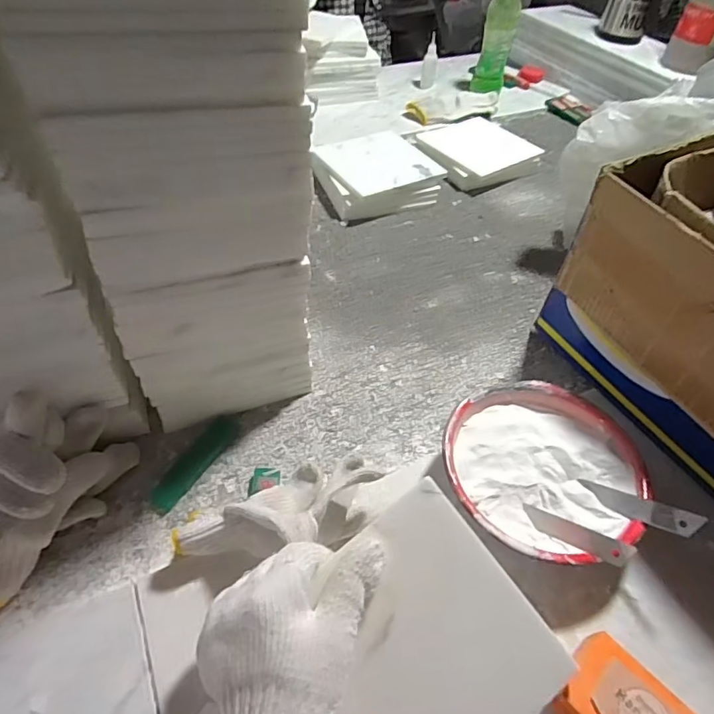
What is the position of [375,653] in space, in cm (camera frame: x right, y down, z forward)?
(1.2, 18.4, 31.5)

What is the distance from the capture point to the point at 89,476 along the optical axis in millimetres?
435

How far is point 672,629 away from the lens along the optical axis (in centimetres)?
38.9

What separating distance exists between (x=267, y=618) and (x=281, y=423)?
24.5cm

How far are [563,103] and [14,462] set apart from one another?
1.12 m

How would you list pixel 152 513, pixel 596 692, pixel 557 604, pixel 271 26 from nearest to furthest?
pixel 271 26 → pixel 596 692 → pixel 557 604 → pixel 152 513

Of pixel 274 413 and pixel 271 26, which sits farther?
pixel 274 413

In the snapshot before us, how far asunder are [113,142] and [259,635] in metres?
0.30

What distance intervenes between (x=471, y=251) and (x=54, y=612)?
615 mm

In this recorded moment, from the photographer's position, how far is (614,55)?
989 mm

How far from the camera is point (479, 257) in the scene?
0.71m

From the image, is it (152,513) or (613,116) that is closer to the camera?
(152,513)

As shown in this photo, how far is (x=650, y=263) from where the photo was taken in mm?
432

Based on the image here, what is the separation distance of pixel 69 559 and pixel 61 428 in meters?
0.11

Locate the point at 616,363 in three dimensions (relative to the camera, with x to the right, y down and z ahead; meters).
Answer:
(0.259, 0.007, 0.507)

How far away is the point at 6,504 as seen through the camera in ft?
1.23

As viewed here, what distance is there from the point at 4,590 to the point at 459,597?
13.13 inches

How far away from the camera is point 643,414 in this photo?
49.8 centimetres

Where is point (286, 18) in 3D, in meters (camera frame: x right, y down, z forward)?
(-0.039, -0.187, 0.281)

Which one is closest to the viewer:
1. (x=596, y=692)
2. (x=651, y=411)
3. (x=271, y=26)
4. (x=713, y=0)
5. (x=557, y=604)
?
(x=271, y=26)

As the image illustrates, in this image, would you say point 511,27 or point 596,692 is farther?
point 511,27

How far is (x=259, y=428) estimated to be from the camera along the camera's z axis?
50.9 centimetres

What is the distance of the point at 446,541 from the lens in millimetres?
337
